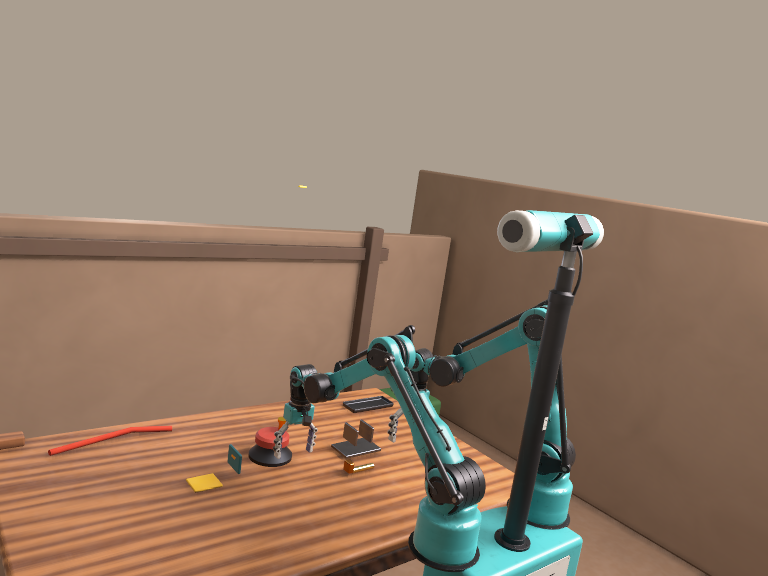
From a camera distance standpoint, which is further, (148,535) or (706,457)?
(706,457)

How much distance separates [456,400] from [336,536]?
2.89 metres

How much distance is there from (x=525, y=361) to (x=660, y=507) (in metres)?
1.15

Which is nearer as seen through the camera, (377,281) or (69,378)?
(69,378)

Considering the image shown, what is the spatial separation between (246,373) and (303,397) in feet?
6.47

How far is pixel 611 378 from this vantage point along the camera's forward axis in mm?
3569

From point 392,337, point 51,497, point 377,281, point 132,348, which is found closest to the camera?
point 392,337

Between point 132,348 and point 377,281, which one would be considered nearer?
point 132,348

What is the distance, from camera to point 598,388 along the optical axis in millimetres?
3636

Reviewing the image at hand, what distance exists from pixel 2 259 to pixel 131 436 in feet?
4.15

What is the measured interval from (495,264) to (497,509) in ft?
8.93

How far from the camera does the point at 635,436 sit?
3458 mm

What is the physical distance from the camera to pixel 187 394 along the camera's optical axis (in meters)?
3.54

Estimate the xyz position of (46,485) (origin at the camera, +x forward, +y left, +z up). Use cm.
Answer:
(179.8, 98.1, -57.4)

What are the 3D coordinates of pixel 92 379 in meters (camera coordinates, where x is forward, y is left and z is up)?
(3.195, 1.506, -0.473)

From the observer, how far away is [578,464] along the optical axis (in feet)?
12.31

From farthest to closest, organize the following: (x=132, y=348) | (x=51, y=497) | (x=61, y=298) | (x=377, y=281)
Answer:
(x=377, y=281), (x=132, y=348), (x=61, y=298), (x=51, y=497)

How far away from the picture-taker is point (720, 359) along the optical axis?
3.10 meters

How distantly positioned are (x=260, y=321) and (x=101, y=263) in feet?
3.20

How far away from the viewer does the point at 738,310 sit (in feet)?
9.92

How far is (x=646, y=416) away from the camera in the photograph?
11.172 ft

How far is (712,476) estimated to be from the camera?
313.4 cm

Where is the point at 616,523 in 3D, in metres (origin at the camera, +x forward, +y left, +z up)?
(3.544, -1.332, -1.350)
